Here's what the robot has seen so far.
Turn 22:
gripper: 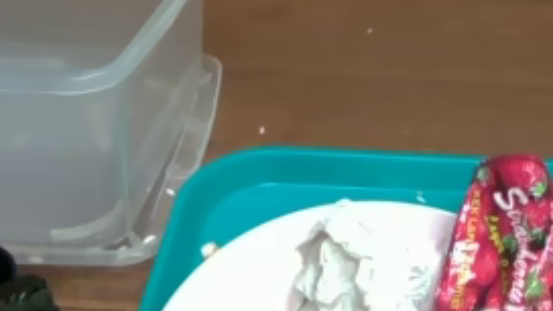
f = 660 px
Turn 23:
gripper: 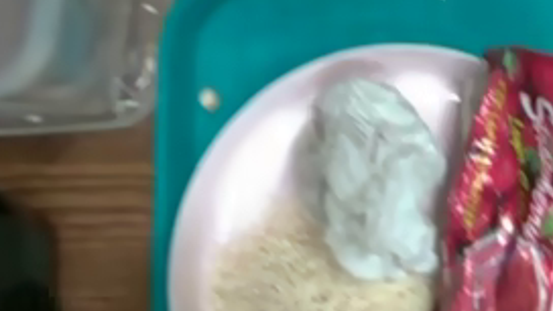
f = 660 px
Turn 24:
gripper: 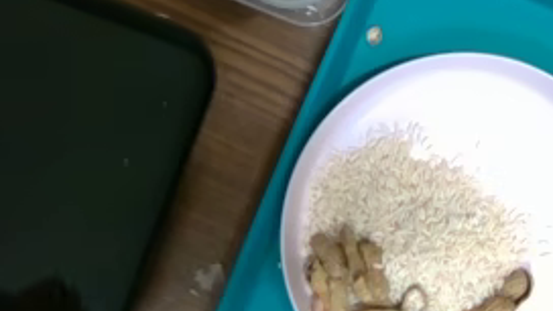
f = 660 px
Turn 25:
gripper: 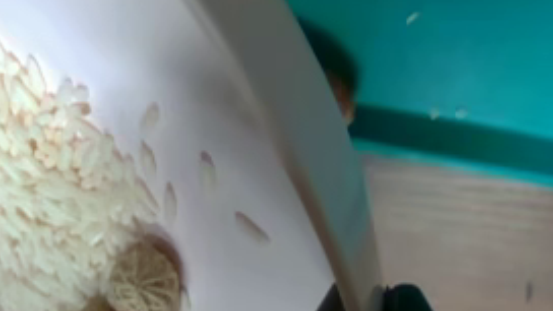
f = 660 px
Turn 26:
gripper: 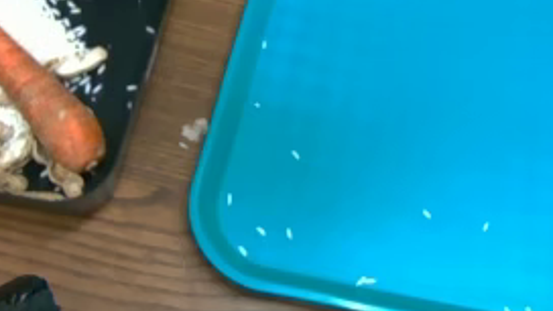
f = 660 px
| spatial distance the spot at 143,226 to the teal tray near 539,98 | 24.8 centimetres |
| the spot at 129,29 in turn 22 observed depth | 44.1 centimetres |
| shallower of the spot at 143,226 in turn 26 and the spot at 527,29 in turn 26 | The spot at 143,226 in turn 26 |
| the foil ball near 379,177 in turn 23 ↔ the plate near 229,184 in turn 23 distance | 6.6 centimetres |
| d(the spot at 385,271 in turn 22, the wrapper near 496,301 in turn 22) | 4.6 centimetres |
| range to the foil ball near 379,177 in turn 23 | 26.0 centimetres |
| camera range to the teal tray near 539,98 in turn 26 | 40.1 centimetres |
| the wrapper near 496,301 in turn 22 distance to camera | 24.8 centimetres |
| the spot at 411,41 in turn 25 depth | 28.4 centimetres |
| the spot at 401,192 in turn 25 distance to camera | 33.1 centimetres |
